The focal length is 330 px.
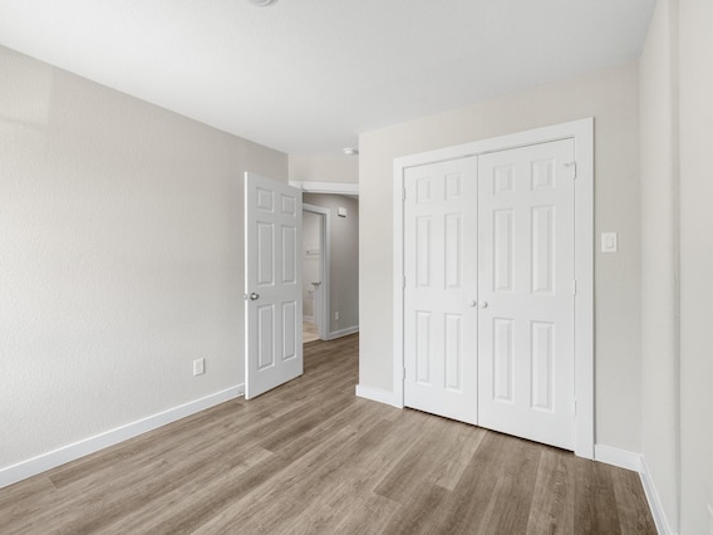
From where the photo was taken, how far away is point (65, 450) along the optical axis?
2098 millimetres

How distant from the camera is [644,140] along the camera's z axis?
1.75 metres

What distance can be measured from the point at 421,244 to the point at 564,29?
1547mm

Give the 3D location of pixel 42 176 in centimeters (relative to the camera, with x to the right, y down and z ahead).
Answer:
(-187, -54, 202)

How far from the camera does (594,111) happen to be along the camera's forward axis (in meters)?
1.99

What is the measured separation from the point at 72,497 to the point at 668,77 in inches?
135

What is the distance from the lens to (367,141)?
3016 mm

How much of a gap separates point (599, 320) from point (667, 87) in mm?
1260

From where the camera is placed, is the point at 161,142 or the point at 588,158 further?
the point at 161,142

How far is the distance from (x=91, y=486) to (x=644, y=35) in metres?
3.83

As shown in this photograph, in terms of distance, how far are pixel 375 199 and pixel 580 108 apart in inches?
62.3

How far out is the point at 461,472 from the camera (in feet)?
6.28

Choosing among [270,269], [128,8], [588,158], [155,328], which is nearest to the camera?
[128,8]

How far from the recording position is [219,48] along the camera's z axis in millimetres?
1839

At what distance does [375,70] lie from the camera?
204 centimetres

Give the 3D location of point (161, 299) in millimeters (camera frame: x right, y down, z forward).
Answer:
(-1508, 248, 2603)

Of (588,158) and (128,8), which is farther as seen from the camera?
(588,158)

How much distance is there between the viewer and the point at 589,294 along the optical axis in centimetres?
199

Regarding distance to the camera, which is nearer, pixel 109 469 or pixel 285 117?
pixel 109 469

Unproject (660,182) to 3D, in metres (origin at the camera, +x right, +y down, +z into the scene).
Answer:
(1.36, -0.38, 1.44)

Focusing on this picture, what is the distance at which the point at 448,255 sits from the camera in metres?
2.56

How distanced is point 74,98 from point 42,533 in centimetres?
239

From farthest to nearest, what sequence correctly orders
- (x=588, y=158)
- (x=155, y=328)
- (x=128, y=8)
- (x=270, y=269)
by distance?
(x=270, y=269) → (x=155, y=328) → (x=588, y=158) → (x=128, y=8)
